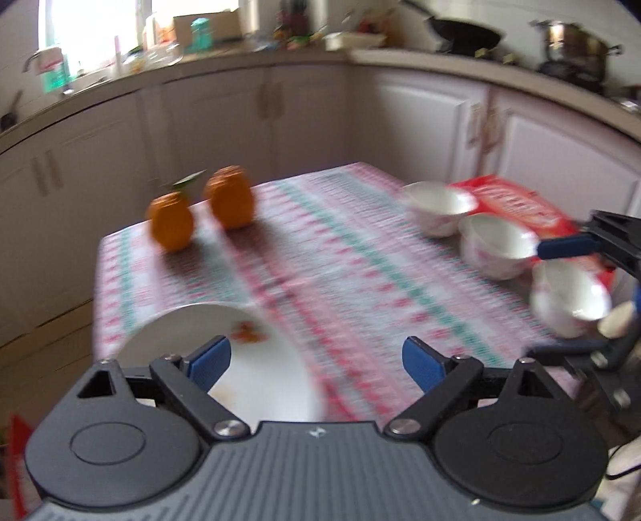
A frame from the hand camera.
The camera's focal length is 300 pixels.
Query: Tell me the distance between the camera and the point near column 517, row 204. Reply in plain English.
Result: I'd say 550 millimeters.
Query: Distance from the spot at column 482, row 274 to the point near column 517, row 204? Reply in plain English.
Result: Looks like 348 millimeters.
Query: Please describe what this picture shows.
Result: A robotic gripper is positioned before a kitchen table with a striped cloth, on which there are a white plate, two orange fruit-like objects, several white bowls and a red item, with cabinets and a countertop behind.
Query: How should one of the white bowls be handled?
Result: Gently, by the rim, keeping it upright.
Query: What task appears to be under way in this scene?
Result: The robot appears to be handling or arranging items on a kitchen table.
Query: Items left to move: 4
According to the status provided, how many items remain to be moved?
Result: 4 items
